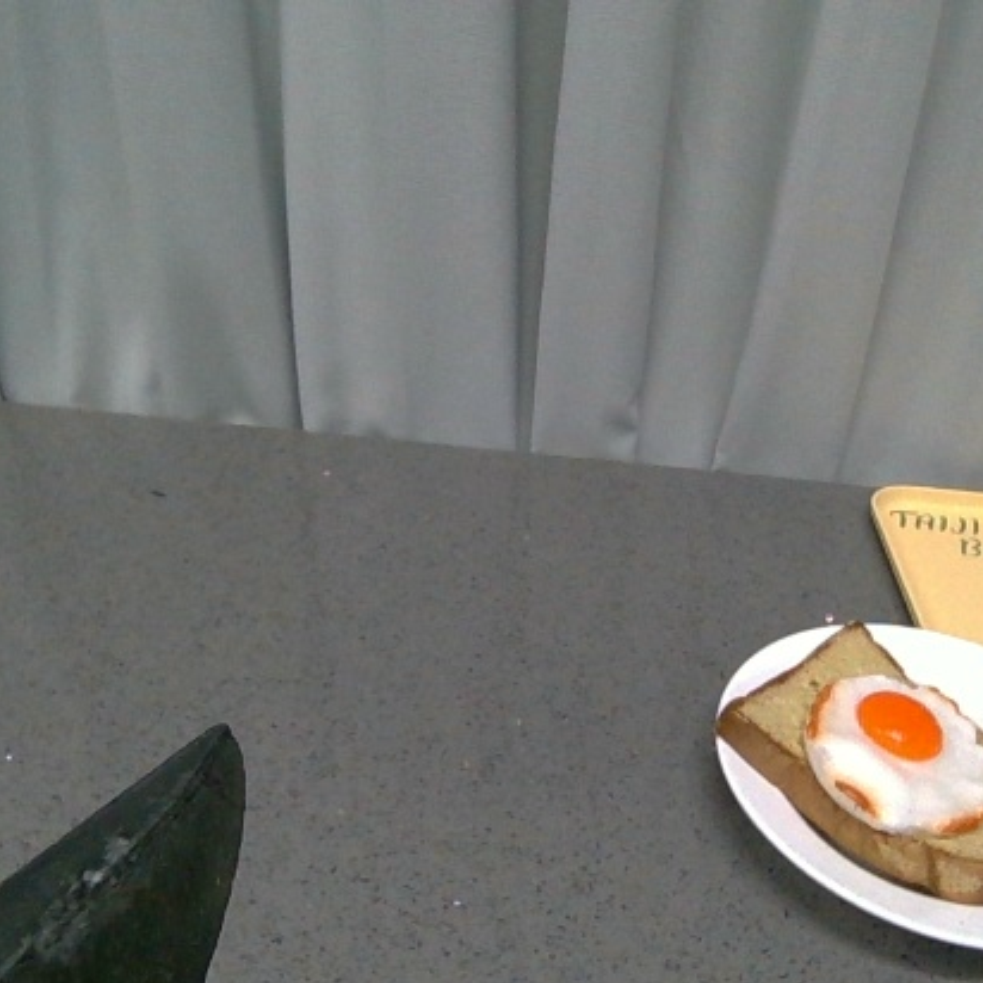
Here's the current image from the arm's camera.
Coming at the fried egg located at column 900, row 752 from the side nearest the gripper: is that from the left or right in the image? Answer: Left.
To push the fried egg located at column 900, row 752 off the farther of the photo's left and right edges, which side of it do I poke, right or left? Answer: Right.
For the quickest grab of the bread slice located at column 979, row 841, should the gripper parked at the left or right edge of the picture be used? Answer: Right.
